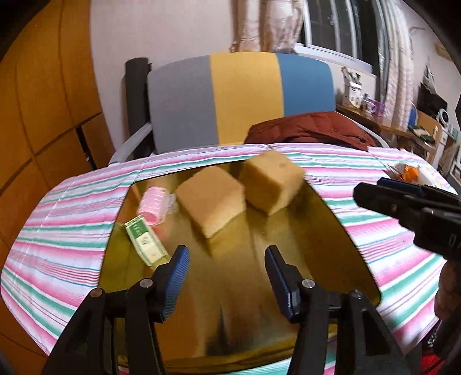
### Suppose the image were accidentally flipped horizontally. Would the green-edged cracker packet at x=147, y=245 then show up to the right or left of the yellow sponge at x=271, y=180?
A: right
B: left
A

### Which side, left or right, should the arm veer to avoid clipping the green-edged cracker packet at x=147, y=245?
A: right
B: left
A

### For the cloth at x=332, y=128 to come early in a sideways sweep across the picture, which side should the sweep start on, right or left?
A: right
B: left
A

